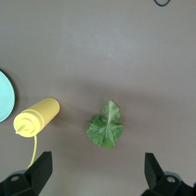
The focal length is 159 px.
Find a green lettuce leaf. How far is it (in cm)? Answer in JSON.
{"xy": [105, 128], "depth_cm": 52.0}
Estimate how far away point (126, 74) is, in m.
0.50
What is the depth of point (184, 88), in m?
0.51
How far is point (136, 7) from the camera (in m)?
0.46
